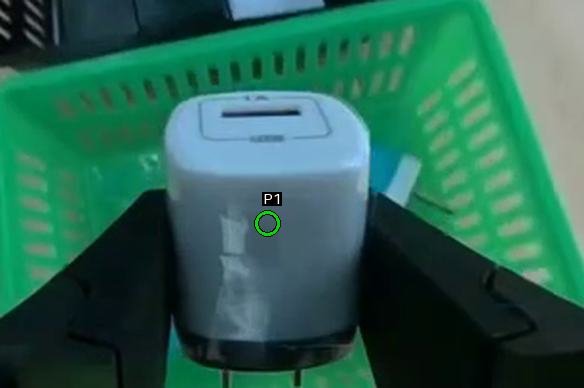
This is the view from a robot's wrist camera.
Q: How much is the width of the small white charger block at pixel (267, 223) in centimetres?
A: 3 cm
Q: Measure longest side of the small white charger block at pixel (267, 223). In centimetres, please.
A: 4 cm
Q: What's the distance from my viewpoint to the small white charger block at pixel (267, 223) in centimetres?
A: 8 cm
